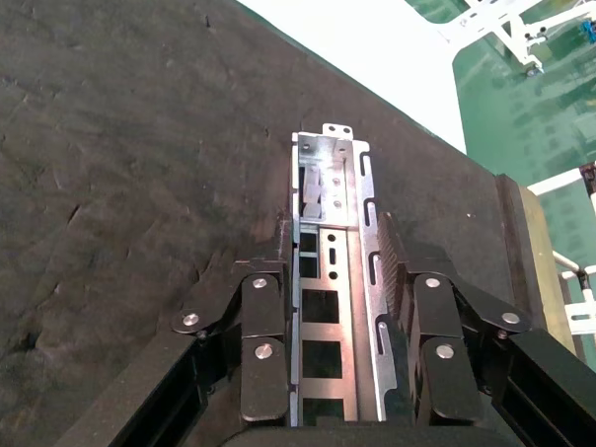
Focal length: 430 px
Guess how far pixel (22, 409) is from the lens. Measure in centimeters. I'd estimate 11.2 cm.
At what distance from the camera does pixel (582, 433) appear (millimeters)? I'd estimate 79 mm.
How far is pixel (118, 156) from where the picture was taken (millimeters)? Pixel (118, 156) sits about 153 mm away.
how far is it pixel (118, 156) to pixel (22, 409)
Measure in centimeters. About 8.3 cm.
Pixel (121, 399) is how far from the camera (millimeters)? It's about 83 mm away.
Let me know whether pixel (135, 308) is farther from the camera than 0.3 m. no
